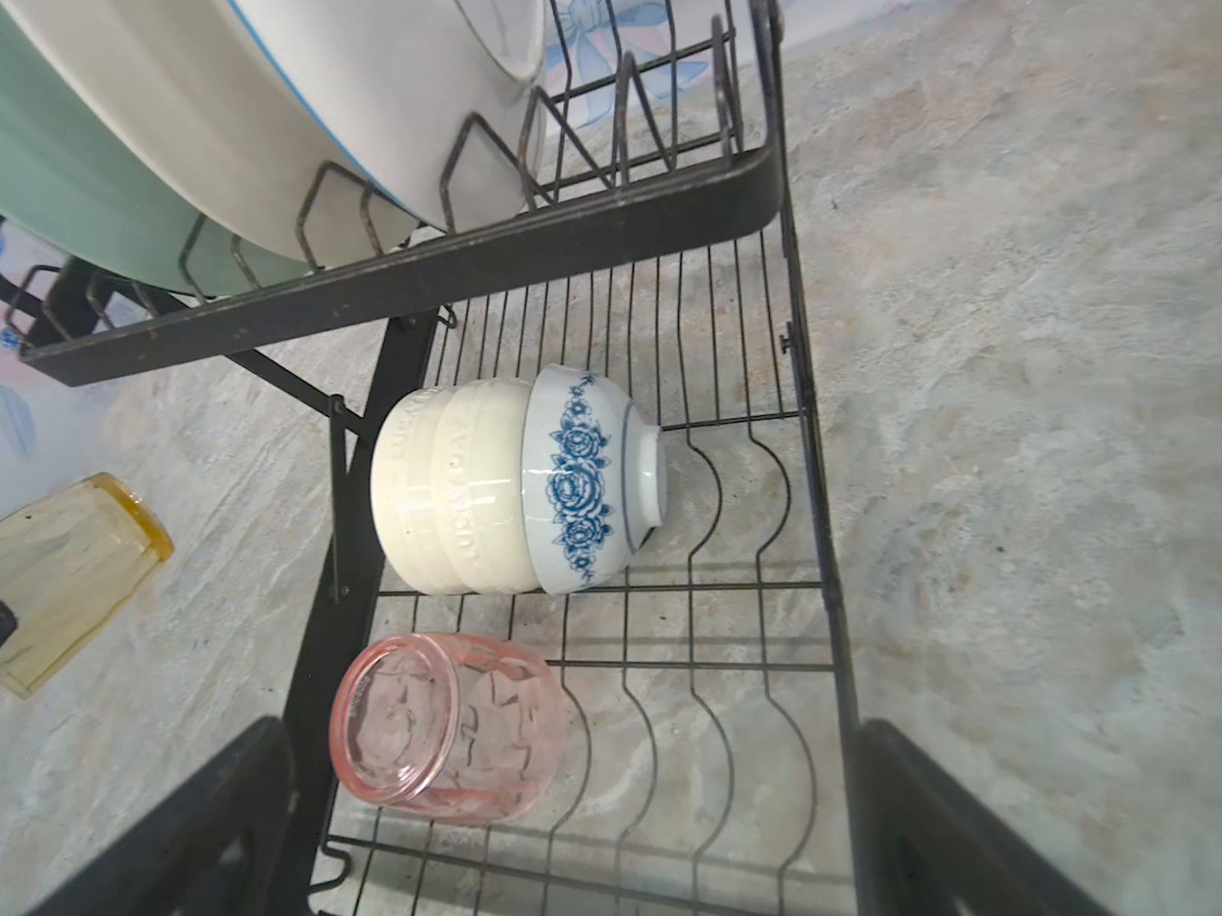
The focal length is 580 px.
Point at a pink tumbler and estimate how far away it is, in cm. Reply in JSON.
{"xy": [451, 716], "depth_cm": 23.2}
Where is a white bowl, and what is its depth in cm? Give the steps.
Location: (593, 455)
Opposite edges: (521, 479), (664, 479)
Span in the image = 664 - 521 = 143 px
Actual span ≈ 6.9 cm
Distance = focal length × actual span / span in the image = 580 × 6.9 / 143 = 28.0 cm
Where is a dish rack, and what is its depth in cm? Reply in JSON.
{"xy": [730, 812], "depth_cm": 27.5}
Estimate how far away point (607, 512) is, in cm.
26.4
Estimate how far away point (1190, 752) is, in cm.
22.6
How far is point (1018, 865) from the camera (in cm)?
6.2
